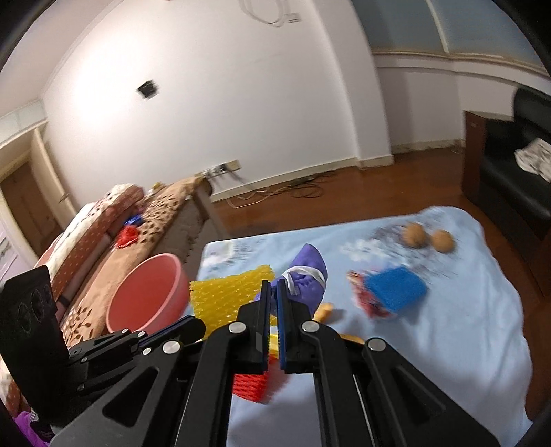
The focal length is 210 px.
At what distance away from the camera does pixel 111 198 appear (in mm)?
723

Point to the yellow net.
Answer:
[227, 295]

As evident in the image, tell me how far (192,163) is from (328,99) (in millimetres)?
1281

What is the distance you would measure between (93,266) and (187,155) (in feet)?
4.603

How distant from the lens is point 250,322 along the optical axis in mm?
87

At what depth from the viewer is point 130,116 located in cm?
142.3

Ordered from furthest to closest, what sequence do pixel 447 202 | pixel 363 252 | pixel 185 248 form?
1. pixel 447 202
2. pixel 185 248
3. pixel 363 252

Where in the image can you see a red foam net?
(251, 385)

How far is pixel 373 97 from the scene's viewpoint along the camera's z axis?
3.919 feet

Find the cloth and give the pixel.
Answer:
[465,309]

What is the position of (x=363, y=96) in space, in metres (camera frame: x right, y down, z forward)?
(0.649, -0.998, 1.202)

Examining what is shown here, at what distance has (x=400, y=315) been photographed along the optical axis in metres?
0.215

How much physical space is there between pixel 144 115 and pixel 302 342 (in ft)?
6.944

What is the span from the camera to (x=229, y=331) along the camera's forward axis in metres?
0.076

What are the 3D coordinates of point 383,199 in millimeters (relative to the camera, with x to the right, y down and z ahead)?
(704, -221, 1226)

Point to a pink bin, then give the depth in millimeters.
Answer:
[148,295], 458 millimeters

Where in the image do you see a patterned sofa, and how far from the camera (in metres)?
(155, 219), 0.723 metres

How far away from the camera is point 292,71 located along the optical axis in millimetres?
1236

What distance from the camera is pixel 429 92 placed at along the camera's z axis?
1193mm

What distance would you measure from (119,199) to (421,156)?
86.47 inches

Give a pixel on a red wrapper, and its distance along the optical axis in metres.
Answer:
[361, 298], 0.246 metres

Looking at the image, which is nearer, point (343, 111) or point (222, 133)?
point (343, 111)
